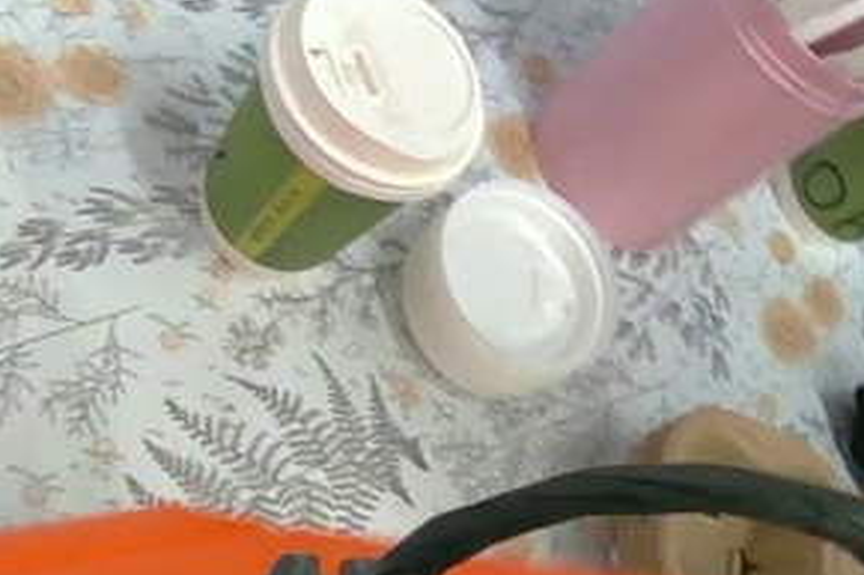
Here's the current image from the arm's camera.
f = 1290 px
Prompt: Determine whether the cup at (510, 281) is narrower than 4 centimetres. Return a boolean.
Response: False

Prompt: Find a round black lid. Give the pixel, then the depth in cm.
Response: The camera can't see the round black lid from here.

